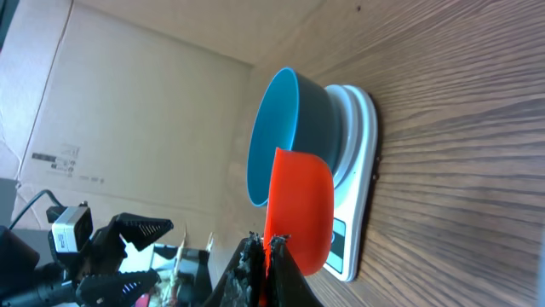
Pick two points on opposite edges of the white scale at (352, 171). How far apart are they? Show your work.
Real size ≈ 21.5 cm
Opposite edges: (350, 280), (351, 86)
Size in pixels = √((351 - 350)² + (280 - 86)²) = 194 px
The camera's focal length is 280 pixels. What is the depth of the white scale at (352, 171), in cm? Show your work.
Depth = focal length × real size / size in pixels = 280 × 21.5 / 194 = 31.0 cm
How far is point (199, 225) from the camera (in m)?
1.135
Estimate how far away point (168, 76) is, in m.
1.023
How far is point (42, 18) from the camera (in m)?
0.904
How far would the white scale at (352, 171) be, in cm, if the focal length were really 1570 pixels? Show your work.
Depth = focal length × real size / size in pixels = 1570 × 21.5 / 194 = 174.0 cm
